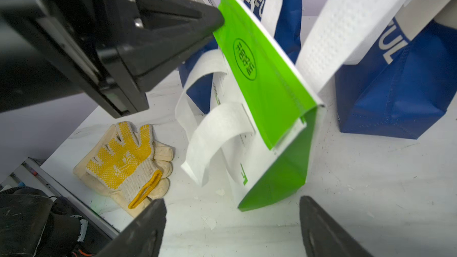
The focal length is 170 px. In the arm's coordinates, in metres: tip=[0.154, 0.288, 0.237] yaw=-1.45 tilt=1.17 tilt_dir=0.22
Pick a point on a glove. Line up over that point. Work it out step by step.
Glove: at (127, 161)
Where the gripper would land: (264, 242)
Offset right in the picture ≈ -0.278 m
Offset up in the picture ≈ 0.133 m
Picture right, in the arm's axes = (cos(yaw), sin(yaw)) = (cos(-1.45), sin(-1.45)) = (0.121, -0.993)
Picture up, in the arm's axes = (-sin(yaw), cos(yaw)) = (0.993, 0.121)
Move = offset right × picture right + offset up × picture up = -0.278 × (0.121, -0.993) + 0.133 × (0.993, 0.121) = (0.098, 0.292) m
Target = tip + move = (0.154, 0.288) + (0.098, 0.292) = (0.252, 0.580) m
Length of the move = √(0.098² + 0.292²) = 0.308 m
Already lined up (within 0.02 m)? 0.308 ≥ 0.02, so no
